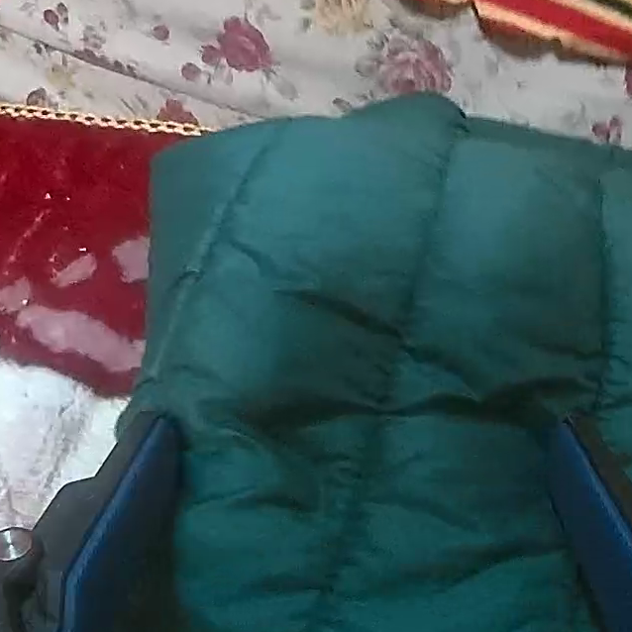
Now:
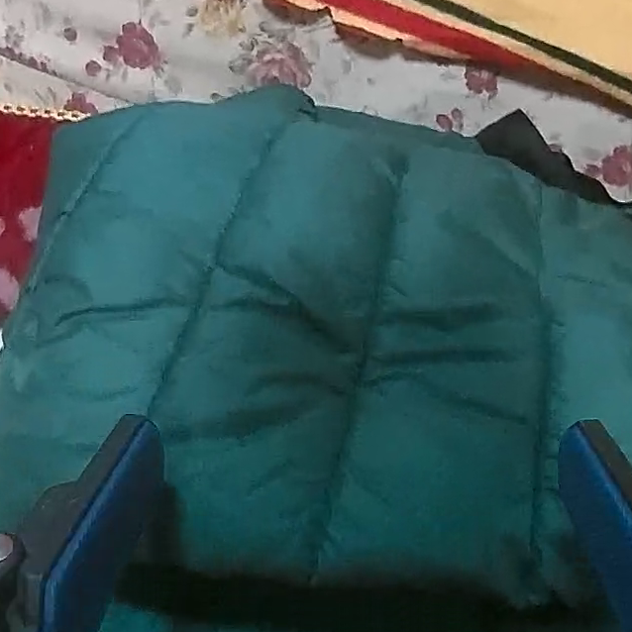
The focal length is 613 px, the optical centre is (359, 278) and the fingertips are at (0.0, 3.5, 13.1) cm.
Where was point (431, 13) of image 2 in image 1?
[584, 6]
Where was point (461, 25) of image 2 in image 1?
[621, 21]
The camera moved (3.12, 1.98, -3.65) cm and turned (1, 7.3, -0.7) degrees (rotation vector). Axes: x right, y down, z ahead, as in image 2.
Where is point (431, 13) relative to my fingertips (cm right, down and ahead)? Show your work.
In image 1: (584, 6)
Lens distortion: too large to triangulate
Depth by eye ≈ 26.4 cm
Right of the camera ≈ 3.3 cm
Down from the camera ≈ -12.3 cm
From the fingertips = (right, down, depth) - fingertips = (3.3, -12.3, 26.4) - (0.0, 3.5, 13.1) = (3.3, -15.8, 13.3) cm
Would the fingertips close on that exact spot? no
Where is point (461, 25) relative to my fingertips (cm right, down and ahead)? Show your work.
In image 1: (621, 21)
Lens distortion: too large to triangulate
Depth by eye ≈ 26.4 cm
Right of the camera ≈ 4.7 cm
Down from the camera ≈ -11.7 cm
From the fingertips = (right, down, depth) - fingertips = (4.7, -11.7, 26.4) - (0.0, 3.5, 13.1) = (4.7, -15.2, 13.3) cm
Would the fingertips close on that exact spot? no
